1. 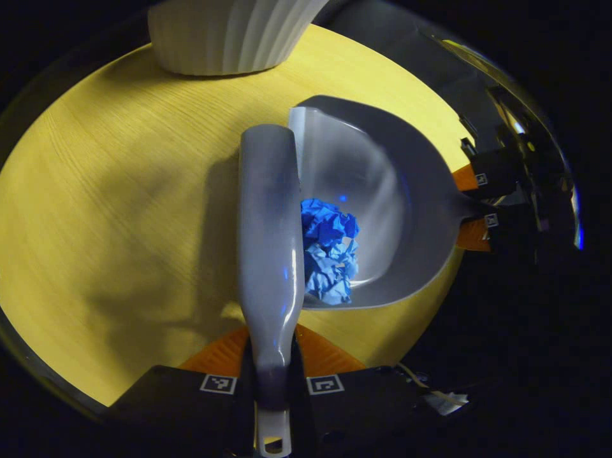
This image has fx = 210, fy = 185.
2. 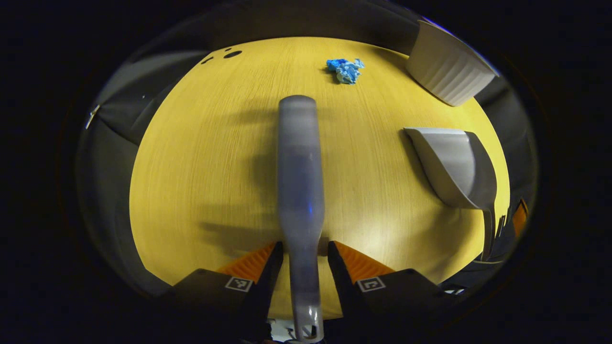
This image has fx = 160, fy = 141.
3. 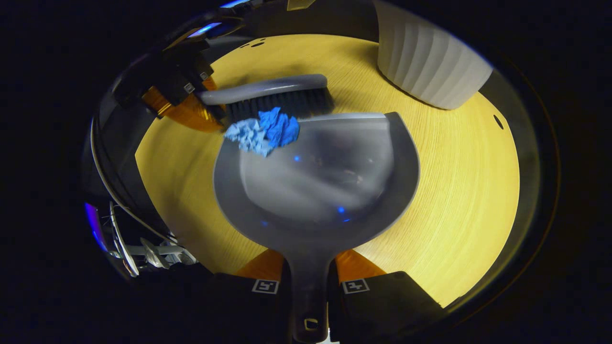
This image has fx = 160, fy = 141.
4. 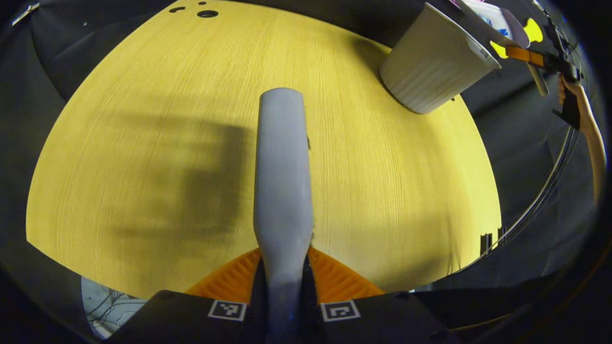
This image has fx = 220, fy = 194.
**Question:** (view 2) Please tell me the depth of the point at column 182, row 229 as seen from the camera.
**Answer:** 148 mm

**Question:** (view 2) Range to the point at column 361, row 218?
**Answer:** 162 mm

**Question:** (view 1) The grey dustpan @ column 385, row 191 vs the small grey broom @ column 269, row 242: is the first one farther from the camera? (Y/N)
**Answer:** Y

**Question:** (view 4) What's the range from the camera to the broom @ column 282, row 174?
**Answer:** 128 mm

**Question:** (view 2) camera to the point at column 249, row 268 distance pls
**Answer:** 90 mm

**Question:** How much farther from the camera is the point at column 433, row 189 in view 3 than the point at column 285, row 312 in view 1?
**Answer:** 29 mm

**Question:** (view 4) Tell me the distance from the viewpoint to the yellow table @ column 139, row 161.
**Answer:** 202 mm

